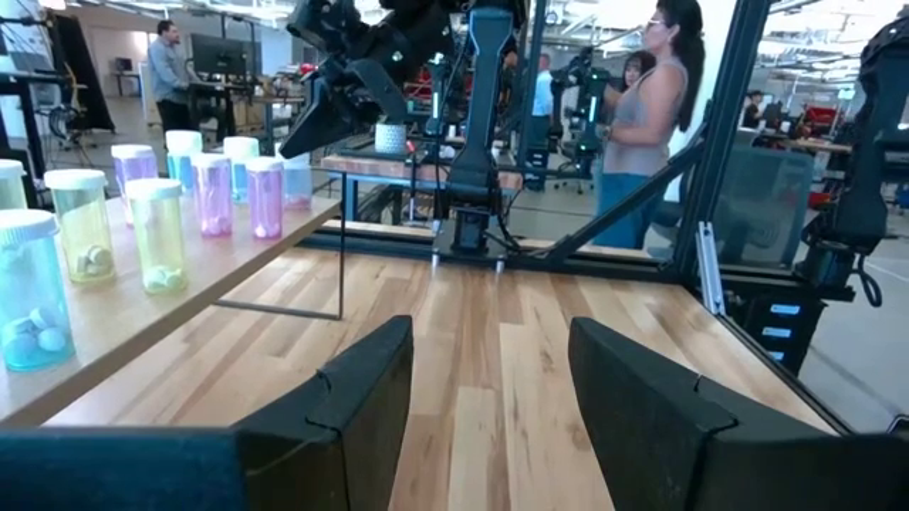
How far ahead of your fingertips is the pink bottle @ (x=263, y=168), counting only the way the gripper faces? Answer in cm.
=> About 24 cm, forward only.
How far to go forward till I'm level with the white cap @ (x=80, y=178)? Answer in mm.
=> The white cap @ (x=80, y=178): 151 mm.
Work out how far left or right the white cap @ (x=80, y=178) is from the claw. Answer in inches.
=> Best guess: 9 in to the left.
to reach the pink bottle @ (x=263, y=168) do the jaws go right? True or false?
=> false
